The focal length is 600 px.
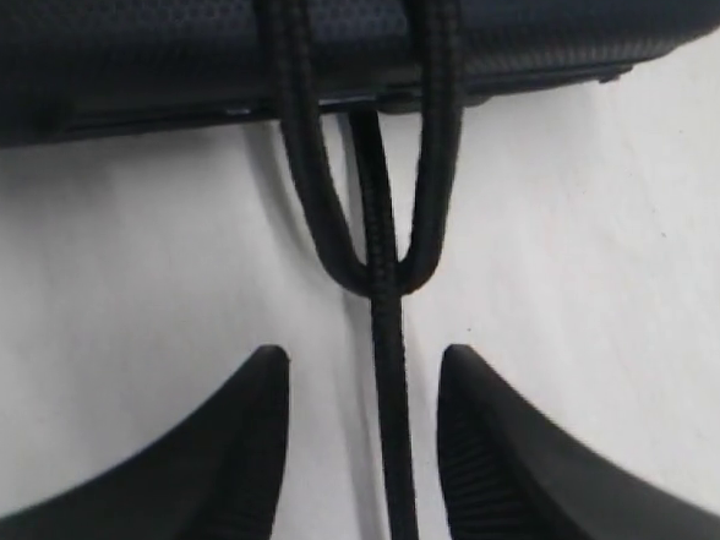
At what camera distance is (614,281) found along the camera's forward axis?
0.540 ft

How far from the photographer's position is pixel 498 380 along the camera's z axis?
10.2 centimetres

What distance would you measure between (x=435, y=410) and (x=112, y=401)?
0.08m

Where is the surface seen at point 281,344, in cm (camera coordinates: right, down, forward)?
(-1.9, 1.8, 14.5)

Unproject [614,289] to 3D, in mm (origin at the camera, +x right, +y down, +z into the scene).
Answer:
(68, 5, 165)

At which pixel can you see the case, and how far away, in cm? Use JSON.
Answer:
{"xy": [142, 41], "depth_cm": 8.3}

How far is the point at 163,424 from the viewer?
0.458 feet

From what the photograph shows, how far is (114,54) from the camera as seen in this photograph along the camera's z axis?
0.08 meters

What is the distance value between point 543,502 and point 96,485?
4.8 centimetres

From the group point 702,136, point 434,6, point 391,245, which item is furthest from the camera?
point 702,136

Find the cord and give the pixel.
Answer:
(386, 408)

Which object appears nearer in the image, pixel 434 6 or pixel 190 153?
pixel 434 6

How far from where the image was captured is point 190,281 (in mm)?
140

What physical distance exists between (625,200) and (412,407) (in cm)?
8.0

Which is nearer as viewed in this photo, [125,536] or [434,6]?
[125,536]

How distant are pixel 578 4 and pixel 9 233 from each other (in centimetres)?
12.3

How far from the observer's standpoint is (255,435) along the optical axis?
8.8 cm

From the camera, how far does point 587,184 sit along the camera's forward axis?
0.16 m

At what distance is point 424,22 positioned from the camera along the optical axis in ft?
0.30
